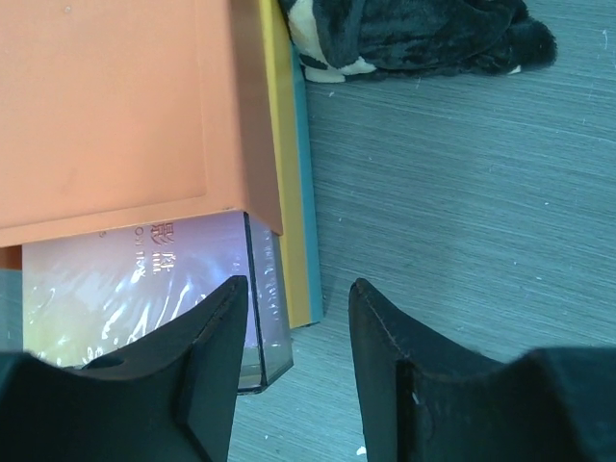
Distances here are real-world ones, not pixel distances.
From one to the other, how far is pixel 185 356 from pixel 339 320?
29.7 cm

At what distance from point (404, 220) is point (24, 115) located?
0.286 meters

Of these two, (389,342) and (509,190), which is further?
(509,190)

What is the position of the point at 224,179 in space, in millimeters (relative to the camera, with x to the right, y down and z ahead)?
(-33, -21, 167)

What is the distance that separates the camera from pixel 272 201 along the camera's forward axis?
21.3cm

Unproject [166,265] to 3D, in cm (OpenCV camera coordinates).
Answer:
(-7.1, 1.7, 20.7)

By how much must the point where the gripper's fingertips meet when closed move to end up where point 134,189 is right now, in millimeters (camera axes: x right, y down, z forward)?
(-69, -38, 25)

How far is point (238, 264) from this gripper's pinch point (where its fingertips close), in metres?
0.057

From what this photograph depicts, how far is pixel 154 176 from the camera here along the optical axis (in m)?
0.174

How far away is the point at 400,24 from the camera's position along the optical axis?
304 mm

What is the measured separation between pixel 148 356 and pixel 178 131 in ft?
0.397

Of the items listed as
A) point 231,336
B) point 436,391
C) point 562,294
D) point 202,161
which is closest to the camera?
point 436,391

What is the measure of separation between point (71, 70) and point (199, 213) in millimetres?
97

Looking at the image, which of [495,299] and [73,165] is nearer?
[73,165]

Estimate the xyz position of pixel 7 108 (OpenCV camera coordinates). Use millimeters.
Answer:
(-141, -58, 193)

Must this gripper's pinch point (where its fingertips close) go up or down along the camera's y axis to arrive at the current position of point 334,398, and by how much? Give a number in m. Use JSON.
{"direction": "down", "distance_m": 0.124}

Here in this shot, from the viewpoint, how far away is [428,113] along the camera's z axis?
384 mm

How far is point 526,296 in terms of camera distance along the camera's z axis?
343mm

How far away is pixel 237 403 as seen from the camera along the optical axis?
365 millimetres

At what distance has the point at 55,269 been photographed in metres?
0.219

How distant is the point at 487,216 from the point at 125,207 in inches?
11.70

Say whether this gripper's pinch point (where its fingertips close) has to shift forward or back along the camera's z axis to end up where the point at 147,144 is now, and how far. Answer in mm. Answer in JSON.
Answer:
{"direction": "forward", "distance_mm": 28}

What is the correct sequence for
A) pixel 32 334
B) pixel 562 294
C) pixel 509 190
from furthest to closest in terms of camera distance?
pixel 509 190
pixel 562 294
pixel 32 334

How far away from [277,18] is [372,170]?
0.154 meters

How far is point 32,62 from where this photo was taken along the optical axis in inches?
7.67

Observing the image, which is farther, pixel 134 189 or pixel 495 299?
pixel 495 299

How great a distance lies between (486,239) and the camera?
35.6 cm
